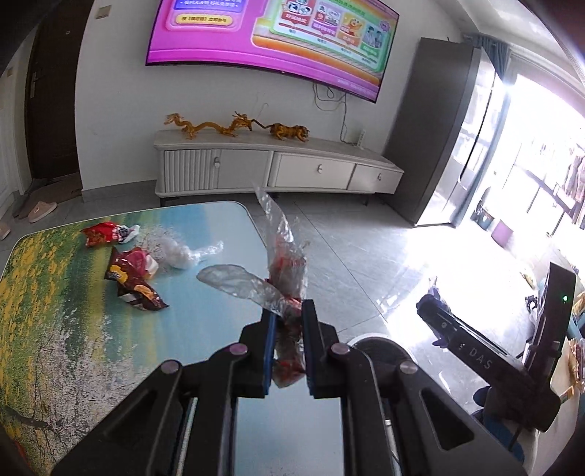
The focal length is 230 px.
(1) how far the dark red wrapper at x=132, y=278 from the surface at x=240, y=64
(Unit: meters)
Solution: 1.225
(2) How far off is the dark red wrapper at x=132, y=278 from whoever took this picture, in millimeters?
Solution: 230
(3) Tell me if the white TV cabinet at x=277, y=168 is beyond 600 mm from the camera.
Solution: Yes
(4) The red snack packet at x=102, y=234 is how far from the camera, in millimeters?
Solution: 273
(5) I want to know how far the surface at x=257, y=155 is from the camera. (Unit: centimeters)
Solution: 112.0
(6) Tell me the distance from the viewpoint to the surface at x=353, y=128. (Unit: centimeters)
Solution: 155.6
